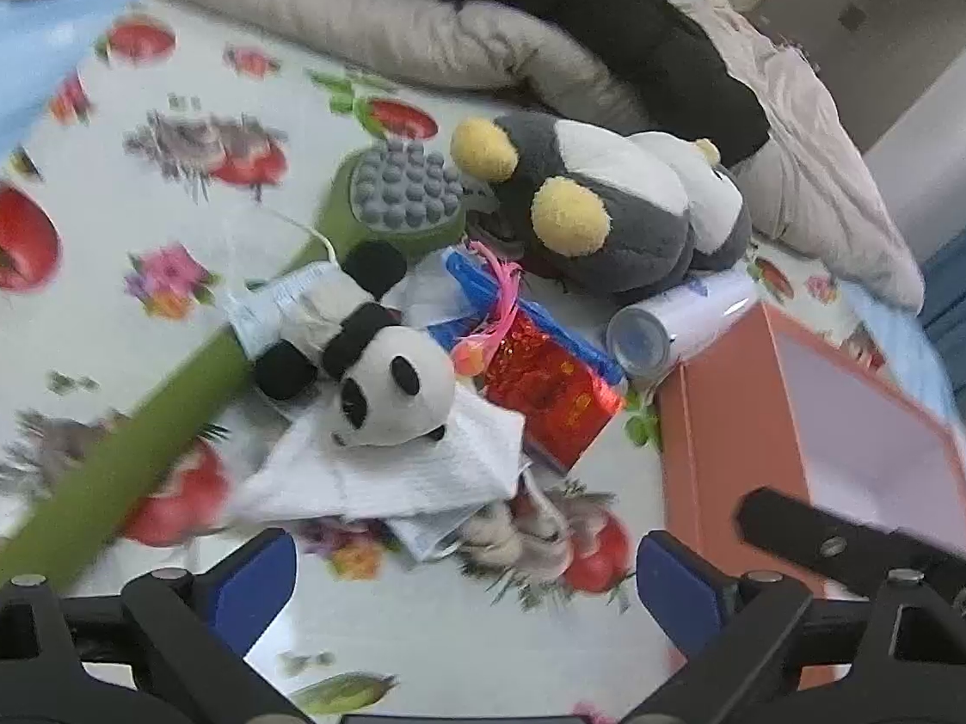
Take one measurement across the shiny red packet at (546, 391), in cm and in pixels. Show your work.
Physical size ~ 7.7 cm
Endpoints: (497, 350), (596, 434)
Size in the image = sqrt((596 - 497)**2 + (434 - 350)**2) = 130 px
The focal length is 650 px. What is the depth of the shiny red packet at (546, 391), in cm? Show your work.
Depth = focal length * physical size / size in the image = 650 * 7.7 / 130 = 38.5 cm
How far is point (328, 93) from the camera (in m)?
0.513
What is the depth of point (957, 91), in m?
1.429
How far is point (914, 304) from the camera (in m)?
0.987
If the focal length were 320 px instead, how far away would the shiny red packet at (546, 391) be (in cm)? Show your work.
Depth = focal length * physical size / size in the image = 320 * 7.7 / 130 = 19.0 cm
